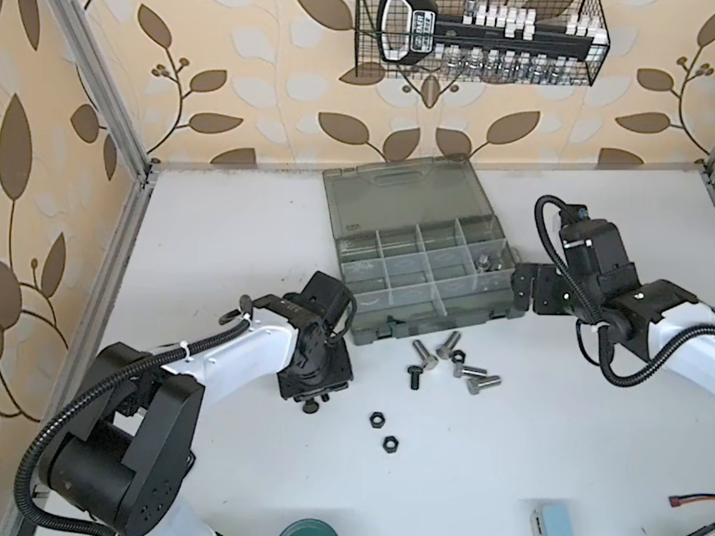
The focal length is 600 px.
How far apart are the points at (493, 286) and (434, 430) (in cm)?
26.6
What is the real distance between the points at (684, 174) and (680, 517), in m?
0.67
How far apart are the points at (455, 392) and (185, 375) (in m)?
0.53
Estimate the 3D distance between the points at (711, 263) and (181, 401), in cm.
96.0
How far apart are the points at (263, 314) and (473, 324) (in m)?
0.44
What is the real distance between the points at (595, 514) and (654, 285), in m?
0.35
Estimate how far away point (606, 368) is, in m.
0.60
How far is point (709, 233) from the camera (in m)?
1.13
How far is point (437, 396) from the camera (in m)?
0.93
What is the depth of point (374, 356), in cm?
97.3
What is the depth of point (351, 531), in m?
0.82
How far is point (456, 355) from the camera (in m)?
0.96
